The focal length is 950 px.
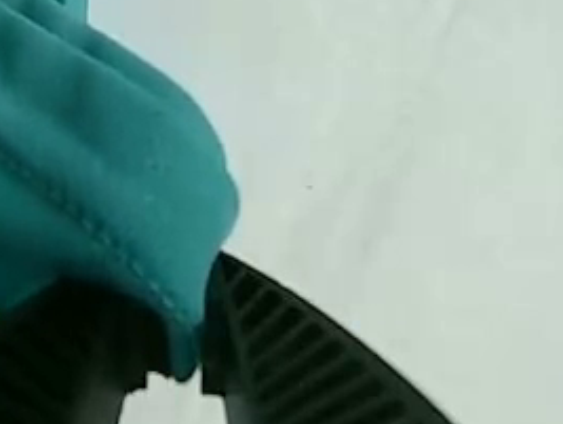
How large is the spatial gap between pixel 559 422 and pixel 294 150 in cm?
10.1

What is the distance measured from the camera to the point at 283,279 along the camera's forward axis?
8.49 inches

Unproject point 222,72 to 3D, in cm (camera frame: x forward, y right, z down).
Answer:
(20.9, -1.3, -3.1)

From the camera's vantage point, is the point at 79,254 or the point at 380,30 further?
the point at 380,30

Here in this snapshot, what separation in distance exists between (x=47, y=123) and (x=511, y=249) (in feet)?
0.476

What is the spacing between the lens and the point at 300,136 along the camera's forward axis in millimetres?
218

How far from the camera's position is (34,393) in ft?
0.340

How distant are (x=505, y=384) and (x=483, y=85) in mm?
75

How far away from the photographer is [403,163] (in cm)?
23.0

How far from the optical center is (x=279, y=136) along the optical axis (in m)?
0.215

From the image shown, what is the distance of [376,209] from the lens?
227mm

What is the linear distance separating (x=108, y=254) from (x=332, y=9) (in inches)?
4.41

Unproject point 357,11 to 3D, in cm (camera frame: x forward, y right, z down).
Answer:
(22.3, 1.8, -4.7)

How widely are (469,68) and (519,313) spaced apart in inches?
2.47

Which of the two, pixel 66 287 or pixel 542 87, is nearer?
pixel 66 287

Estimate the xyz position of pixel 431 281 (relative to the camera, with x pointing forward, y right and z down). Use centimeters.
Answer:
(23.4, 3.6, 1.7)

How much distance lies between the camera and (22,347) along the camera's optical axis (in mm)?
111

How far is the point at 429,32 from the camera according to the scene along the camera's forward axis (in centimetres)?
23.2

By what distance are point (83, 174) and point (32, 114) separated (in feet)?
0.039

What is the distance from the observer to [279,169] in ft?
0.708
